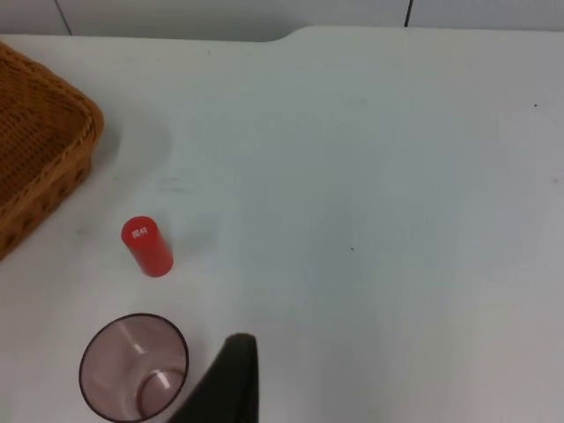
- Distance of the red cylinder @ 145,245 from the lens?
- 43.0 cm.
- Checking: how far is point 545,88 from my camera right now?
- 57.9 cm.
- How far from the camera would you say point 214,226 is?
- 50.5 cm.
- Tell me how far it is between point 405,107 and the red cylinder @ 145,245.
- 31.3 cm.
